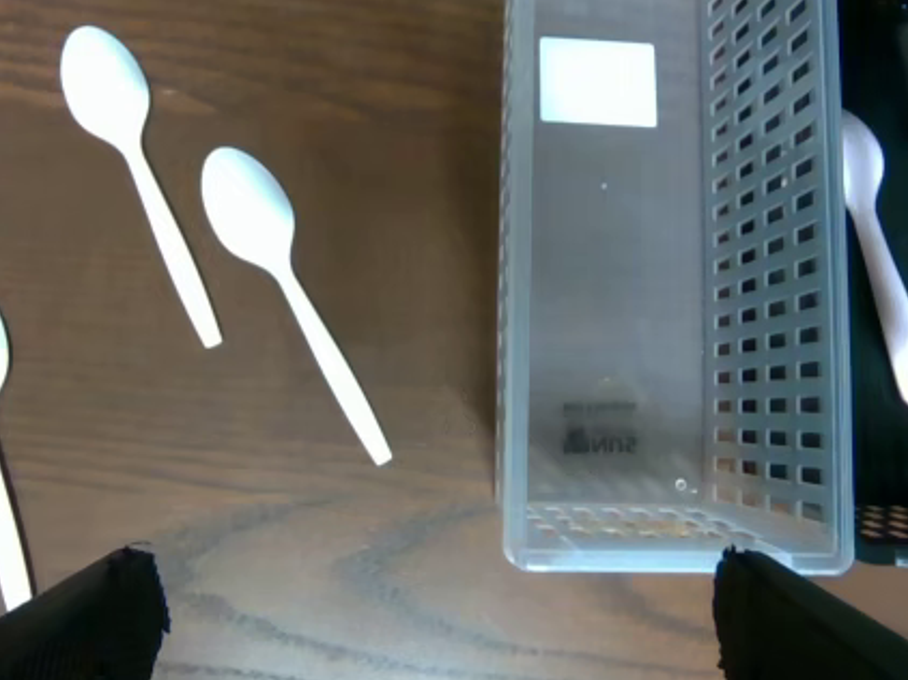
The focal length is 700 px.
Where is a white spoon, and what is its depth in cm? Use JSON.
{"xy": [104, 74], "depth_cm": 33.2}
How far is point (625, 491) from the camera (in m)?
0.335
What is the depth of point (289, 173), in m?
0.337
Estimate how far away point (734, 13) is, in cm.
33.2
